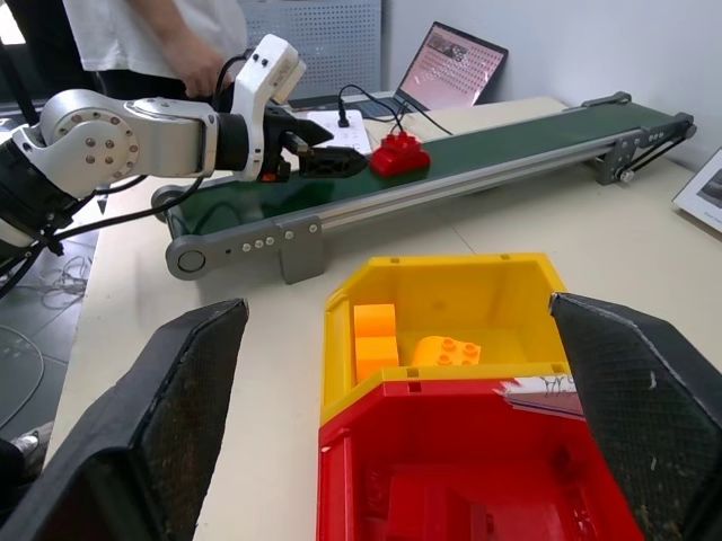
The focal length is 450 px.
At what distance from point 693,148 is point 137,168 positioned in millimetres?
724

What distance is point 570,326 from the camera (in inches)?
3.73

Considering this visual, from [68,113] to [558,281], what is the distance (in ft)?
1.210

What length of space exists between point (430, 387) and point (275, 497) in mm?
127

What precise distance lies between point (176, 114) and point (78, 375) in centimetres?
22.6

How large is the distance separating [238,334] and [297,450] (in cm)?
24.3

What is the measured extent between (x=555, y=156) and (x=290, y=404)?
0.433 metres

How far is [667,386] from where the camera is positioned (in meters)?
0.064

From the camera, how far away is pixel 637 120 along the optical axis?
0.625 m

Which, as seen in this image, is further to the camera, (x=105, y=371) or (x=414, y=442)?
(x=105, y=371)

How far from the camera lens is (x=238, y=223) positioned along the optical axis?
16.12 inches

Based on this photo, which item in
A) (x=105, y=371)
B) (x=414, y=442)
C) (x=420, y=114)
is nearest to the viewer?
(x=414, y=442)

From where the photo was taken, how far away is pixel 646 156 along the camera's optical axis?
62.1 centimetres

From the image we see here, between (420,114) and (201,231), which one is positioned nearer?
(201,231)

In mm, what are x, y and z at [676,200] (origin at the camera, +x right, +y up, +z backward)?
(400, 88, -553)

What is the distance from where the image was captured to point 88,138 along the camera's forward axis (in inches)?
12.54

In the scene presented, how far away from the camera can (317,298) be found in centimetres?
42.9

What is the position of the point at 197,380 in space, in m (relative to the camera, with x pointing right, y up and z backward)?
(-0.025, -0.018, -0.072)

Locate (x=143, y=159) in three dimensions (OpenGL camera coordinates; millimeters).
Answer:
(-170, 89, -356)

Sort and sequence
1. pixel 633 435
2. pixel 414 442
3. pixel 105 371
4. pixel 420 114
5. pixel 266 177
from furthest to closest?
pixel 420 114, pixel 266 177, pixel 105 371, pixel 414 442, pixel 633 435

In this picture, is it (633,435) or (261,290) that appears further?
(261,290)

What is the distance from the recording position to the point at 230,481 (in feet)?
0.953

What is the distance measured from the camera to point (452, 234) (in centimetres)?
51.6
